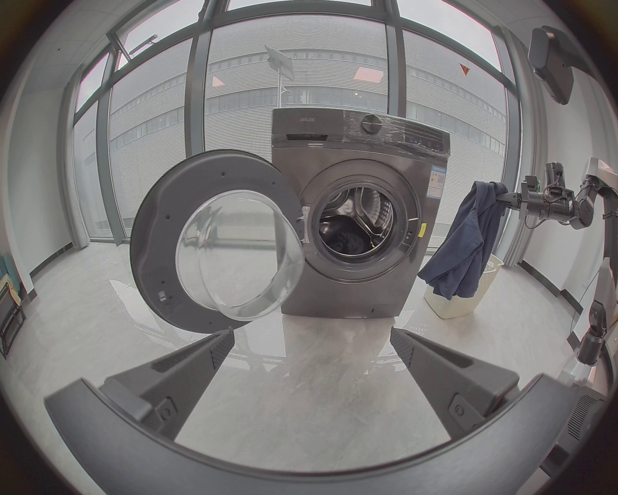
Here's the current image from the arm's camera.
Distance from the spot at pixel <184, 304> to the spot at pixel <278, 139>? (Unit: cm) 49.6 centimetres
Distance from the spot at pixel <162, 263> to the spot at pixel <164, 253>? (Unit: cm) 2.0 centimetres
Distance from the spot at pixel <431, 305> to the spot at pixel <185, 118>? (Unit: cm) 206.2 centimetres
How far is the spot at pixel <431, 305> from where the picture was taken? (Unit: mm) The spot at pixel <431, 305> sits about 799 millimetres away.
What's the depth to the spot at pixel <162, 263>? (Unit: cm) Close to 24.0 centimetres.
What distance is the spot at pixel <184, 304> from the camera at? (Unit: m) That's 0.289 metres.
